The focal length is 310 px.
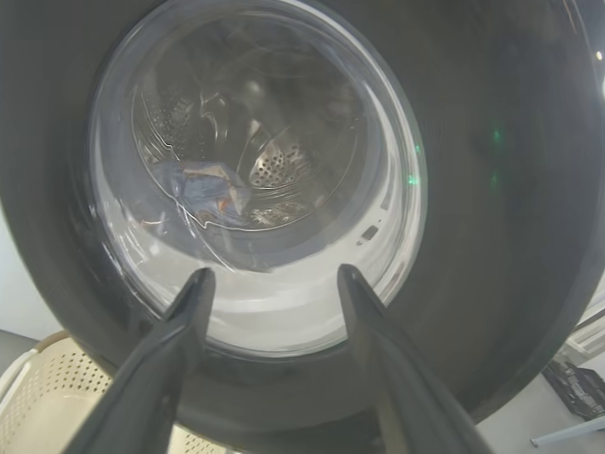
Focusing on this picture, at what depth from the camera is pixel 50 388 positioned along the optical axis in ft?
1.30

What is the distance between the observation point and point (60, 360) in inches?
15.10

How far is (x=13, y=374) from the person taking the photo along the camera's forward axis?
32.8 cm

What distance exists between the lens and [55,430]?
0.41 m
